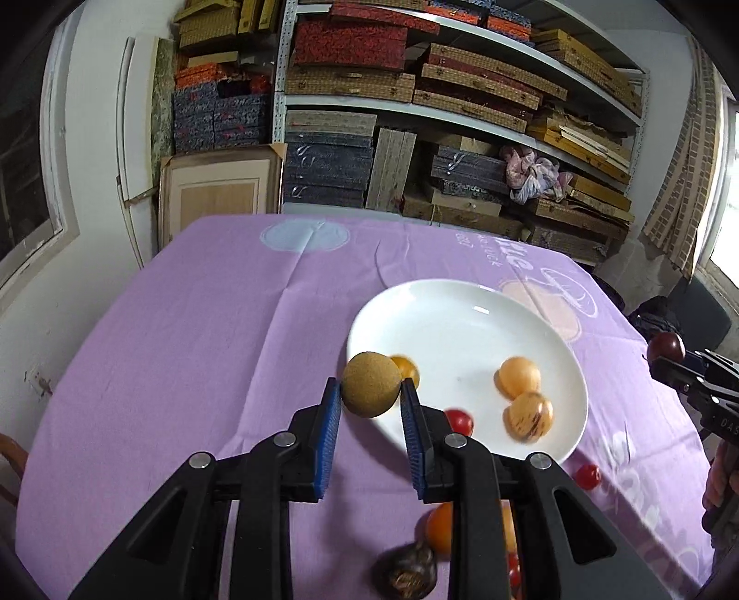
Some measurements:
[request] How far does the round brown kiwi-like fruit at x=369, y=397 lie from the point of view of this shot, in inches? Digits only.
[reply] 4.6
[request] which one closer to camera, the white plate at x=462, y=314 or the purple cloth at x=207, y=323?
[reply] purple cloth
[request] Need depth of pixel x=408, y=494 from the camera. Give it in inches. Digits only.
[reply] 7.2
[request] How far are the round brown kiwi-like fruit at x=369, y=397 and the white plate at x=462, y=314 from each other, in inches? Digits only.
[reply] 10.0
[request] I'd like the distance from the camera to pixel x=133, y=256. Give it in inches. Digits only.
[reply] 39.0
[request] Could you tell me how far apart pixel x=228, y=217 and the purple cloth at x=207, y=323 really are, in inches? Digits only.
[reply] 13.8
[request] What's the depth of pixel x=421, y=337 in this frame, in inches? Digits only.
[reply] 12.1
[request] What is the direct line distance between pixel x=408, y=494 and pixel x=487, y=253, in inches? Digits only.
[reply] 19.1
